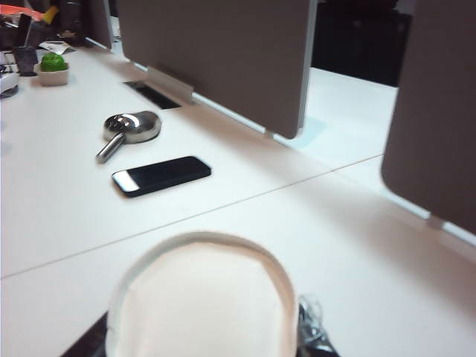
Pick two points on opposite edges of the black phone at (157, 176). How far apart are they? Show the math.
Real span ≈ 16.0 cm
Edges: (118, 185), (207, 166)
Span in pixels = sqrt((207 - 118)^2 + (185 - 166)^2) = 91 px
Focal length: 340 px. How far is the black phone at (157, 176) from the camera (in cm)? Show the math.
Distance = focal length * real span / span in pixels = 340 * 16.0 / 91 = 59.8 cm
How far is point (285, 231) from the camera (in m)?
0.48
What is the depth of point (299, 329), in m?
0.09
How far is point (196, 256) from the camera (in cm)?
10.7
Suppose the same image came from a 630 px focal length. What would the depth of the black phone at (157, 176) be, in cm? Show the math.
Distance = focal length * real span / span in pixels = 630 * 16.0 / 91 = 110.8 cm
